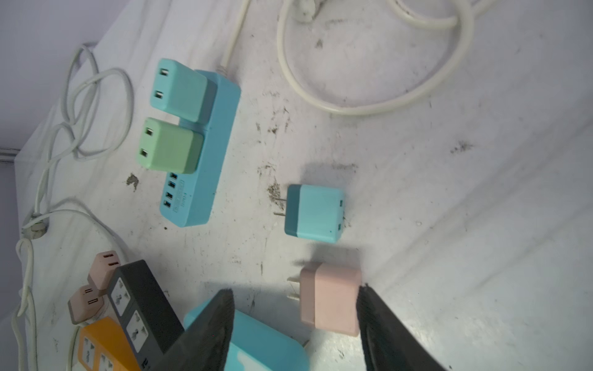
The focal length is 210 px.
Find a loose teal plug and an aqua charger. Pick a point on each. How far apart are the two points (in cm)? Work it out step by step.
Loose teal plug: at (314, 214), depth ≈ 16.6 cm
Aqua charger: at (180, 90), depth ≈ 17.8 cm
Offset in the image plane ≈ 14.9 cm
Depth offset = 17.8 − 16.6 = 1.2 cm
Total distance = √(offset in the image plane² + depth offset²) = √(14.9² + 1.2²) = 14.9 cm
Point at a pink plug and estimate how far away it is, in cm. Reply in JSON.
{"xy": [330, 299], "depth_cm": 15.7}
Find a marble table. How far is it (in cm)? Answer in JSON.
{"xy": [449, 193], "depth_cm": 15.0}
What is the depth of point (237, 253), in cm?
23.0
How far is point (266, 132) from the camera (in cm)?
22.0
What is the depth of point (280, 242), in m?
0.208
